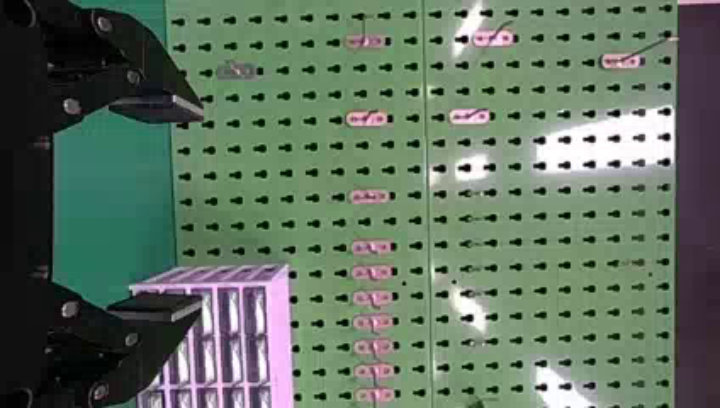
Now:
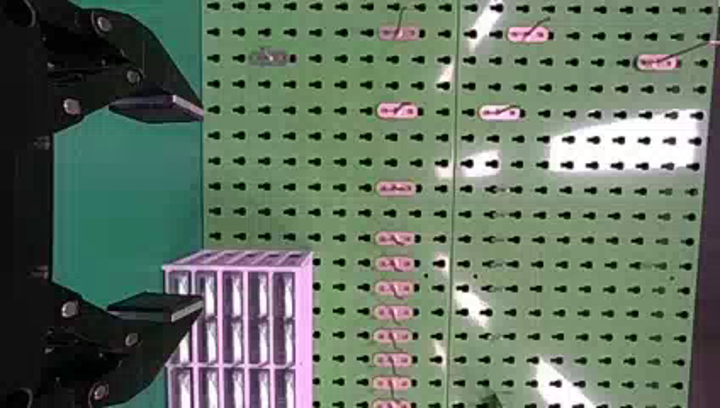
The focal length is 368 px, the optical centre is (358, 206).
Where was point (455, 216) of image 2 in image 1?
[431, 222]
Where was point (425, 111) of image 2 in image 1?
[395, 118]
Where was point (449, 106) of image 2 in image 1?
[418, 112]
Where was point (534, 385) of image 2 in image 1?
[519, 390]
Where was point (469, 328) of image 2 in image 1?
[451, 335]
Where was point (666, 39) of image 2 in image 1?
[629, 38]
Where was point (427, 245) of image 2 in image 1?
[403, 253]
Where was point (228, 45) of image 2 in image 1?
[194, 60]
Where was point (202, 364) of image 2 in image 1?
[174, 386]
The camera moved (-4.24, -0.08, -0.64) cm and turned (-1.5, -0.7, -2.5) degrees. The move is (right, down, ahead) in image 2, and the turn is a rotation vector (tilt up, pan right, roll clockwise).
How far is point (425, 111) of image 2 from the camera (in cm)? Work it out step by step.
Same point in image 1: (395, 118)
Lens distortion: small
With the camera's turn undone = (395, 118) rotated by (1.5, 0.7, 2.5) degrees = (404, 109)
Shift in x = 404 - 425 = -21 px
Pixels from centre = 404 - 358 = 46 px
Depth = (focal length * move right - pixels from centre * move ahead) / shift = (368 * (-4.24) - 46 * (-0.64)) / (-21) = (-1560.32 - (-29.44)) / (-21) = -1530.88 / (-21) = 72.9 cm
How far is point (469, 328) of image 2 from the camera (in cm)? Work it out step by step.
Same point in image 1: (451, 335)
Lens distortion: small
With the camera's turn undone = (451, 335) rotated by (1.5, 0.7, 2.5) degrees = (449, 329)
Shift in x = 449 - 469 = -20 px
Pixels from centre = 449 - 358 = 91 px
Depth = (focal length * move right - pixels from centre * move ahead) / shift = (368 * (-4.24) - 91 * (-0.64)) / (-20) = (-1560.32 - (-58.24)) / (-20) = -1502.08 / (-20) = 75.1 cm
